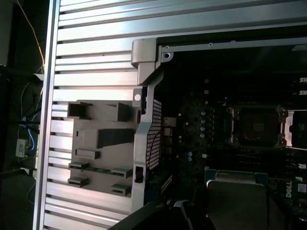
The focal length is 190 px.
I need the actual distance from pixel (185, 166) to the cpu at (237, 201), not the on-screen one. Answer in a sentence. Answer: The Euclidean distance from pixel (185, 166) to the cpu at (237, 201) measures 19.5 centimeters.
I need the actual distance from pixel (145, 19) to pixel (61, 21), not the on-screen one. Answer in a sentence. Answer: The Euclidean distance from pixel (145, 19) to pixel (61, 21) measures 20.3 centimeters.
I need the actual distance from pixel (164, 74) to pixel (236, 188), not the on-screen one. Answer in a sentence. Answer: The Euclidean distance from pixel (164, 74) to pixel (236, 188) measures 15.3 centimeters.
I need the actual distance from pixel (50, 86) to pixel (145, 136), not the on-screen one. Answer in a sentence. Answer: The Euclidean distance from pixel (50, 86) to pixel (145, 136) measures 34.6 centimeters.
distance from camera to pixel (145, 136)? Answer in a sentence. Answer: Along the camera's viewing axis, pixel (145, 136) is 22.8 centimeters out.
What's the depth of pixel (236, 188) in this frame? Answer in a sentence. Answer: The distance from the camera to pixel (236, 188) is 14.3 centimeters.
